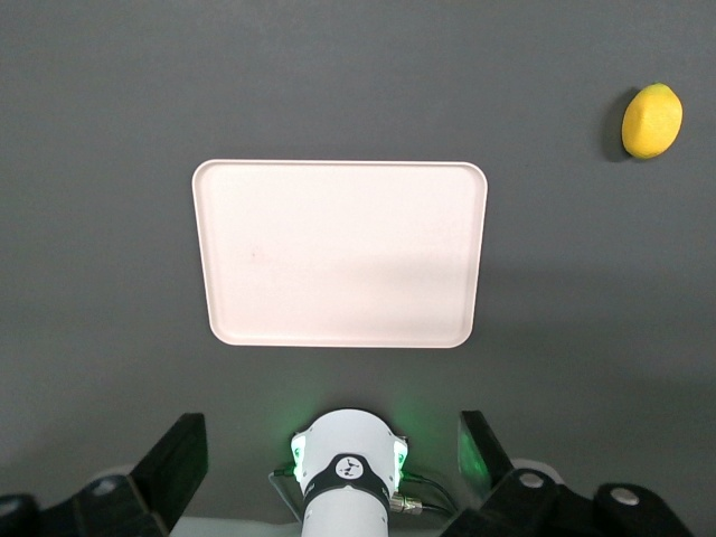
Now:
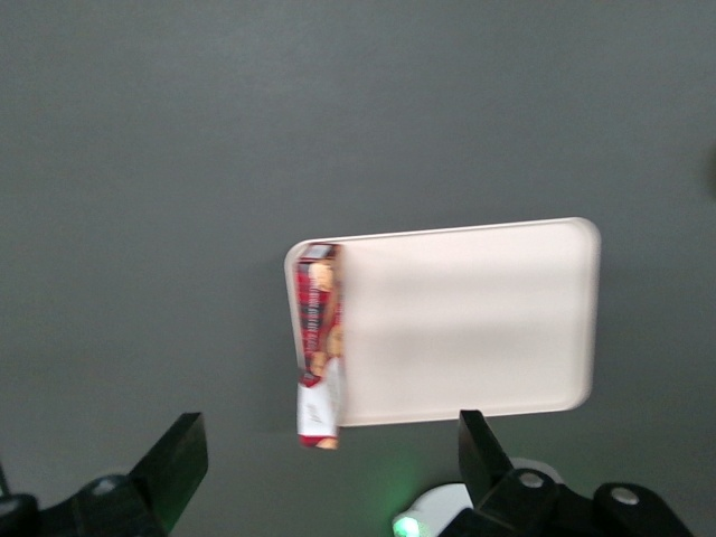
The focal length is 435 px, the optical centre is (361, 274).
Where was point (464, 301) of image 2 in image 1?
[360, 234]
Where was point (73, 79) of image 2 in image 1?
out of view
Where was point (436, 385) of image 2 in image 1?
[333, 313]
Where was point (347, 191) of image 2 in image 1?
[254, 117]
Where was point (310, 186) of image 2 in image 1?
[219, 109]
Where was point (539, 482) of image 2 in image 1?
on the gripper
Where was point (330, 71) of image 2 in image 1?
out of view
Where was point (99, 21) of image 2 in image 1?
out of view
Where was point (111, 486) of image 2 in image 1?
on the gripper
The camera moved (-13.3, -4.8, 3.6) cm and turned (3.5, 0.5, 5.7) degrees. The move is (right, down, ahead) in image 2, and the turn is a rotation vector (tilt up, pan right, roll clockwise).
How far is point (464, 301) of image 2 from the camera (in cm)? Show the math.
Same point in image 1: (360, 234)
Lens distortion: small
With the camera's turn undone = (360, 234) rotated by (-3.5, -0.5, -5.7) degrees = (354, 261)
Shift in x = 354 - 464 = -110 px
Pixels from centre = 354 - 361 = -7 px
Depth = (focal length · move right - pixels from centre · move ahead) / shift = (435 · (-13.3) - (-7) · 3.6) / (-110) = (-5785.5 - (-25.2)) / (-110) = -5760.3 / (-110) = 52.4 cm
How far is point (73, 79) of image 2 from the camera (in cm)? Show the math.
Same point in image 1: out of view, so can't triangulate
Estimated depth ≈ 45.8 cm
